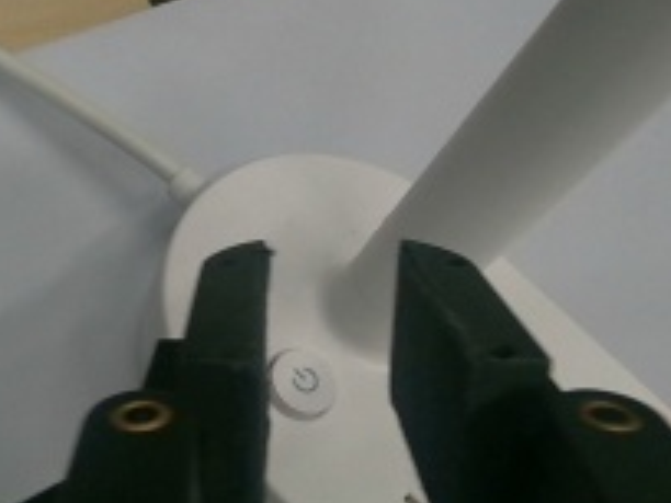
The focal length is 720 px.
What's the camera depth reading for the surface at (393, 228)?
Answer: 14.3 centimetres
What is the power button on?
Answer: The white base
Let me know the depth of the power button at (304, 386).
Answer: 15.4 centimetres
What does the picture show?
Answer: Two dark gripper fingers reach over a white device with a rounded base, a power button, a slanted post and a white cable, on a pale surface.
Which one's further back, the surface at (235, 350) or the surface at (54, 96)?
Answer: The surface at (54, 96)
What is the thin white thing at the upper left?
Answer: A cable
